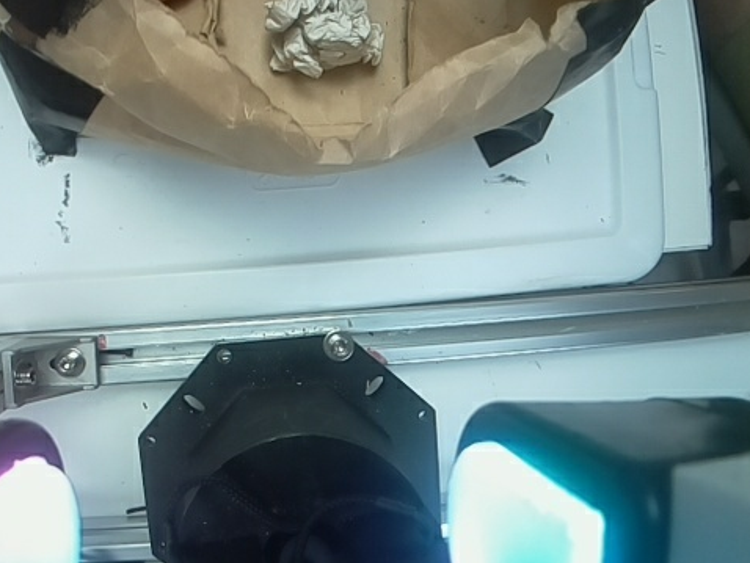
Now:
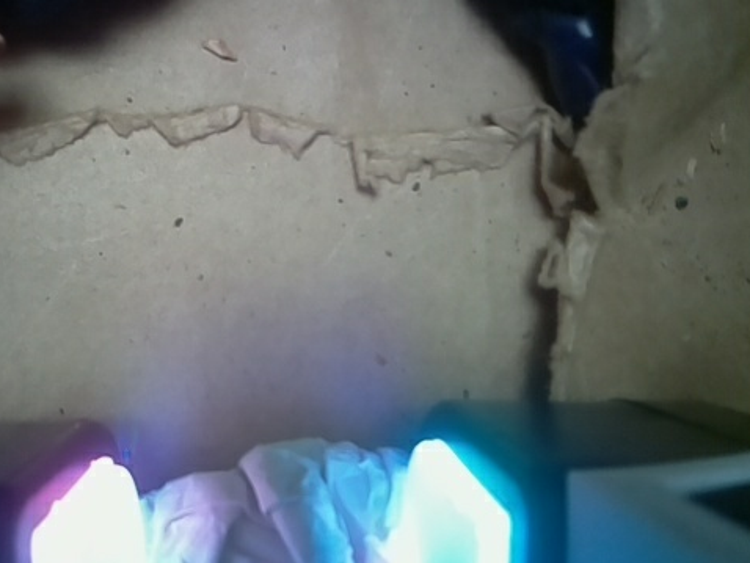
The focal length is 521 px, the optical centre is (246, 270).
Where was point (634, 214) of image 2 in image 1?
out of view
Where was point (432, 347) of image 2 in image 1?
[375, 9]
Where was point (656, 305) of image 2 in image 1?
[437, 0]
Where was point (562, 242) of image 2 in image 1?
out of view
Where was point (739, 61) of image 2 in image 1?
out of view
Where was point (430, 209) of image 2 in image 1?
out of view
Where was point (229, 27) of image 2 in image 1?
out of view
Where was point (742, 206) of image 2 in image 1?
out of view
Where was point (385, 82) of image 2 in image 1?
out of view
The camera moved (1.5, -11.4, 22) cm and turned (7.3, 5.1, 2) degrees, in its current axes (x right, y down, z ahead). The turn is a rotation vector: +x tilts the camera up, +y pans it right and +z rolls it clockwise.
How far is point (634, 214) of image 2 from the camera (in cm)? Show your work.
Match in image 1: out of view, so can't triangulate
Estimated depth ≈ 6.7 cm
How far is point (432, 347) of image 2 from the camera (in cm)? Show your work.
Match in image 1: (375, 9)
Lens distortion: small
Without the rotation = (375, 9) rotated by (-7.3, -5.1, -2) degrees = (314, 88)
Parallax in y = 88 - 347 = -259 px
Pixels from centre = 88 - 270 = -182 px
Depth = (focal length · move down - pixels from centre · move ahead) / parallax = (521 · (-11.4) - (-182) · 22) / (-259) = (-5939.4 - (-4004)) / (-259) = -1935.4 / (-259) = 7.5 cm
